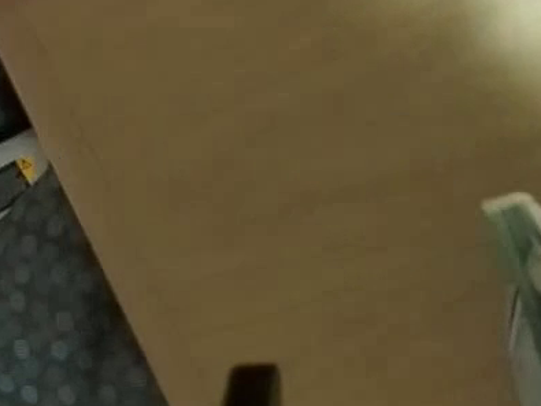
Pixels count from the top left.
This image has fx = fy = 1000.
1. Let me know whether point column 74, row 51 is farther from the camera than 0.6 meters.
no
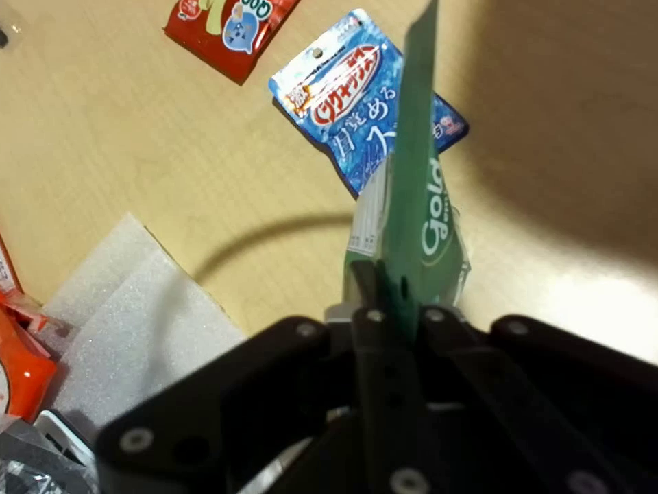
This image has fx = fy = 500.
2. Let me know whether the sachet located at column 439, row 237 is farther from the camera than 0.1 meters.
yes
